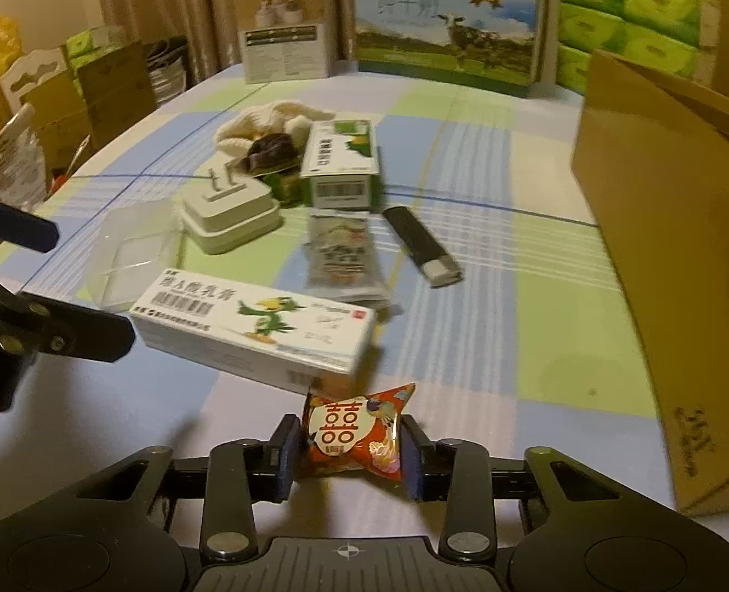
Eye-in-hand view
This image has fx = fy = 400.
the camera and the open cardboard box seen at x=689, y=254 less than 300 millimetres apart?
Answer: yes
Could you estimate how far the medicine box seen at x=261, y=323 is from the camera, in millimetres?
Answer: Its depth is about 185 millimetres.
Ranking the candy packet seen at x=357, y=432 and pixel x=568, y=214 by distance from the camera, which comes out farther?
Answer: It would be pixel x=568, y=214.
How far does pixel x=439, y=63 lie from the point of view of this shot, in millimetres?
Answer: 533 millimetres.
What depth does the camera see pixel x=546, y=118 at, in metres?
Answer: Roughly 0.464 metres.
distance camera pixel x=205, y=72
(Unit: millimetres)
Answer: Close to 1382 millimetres.
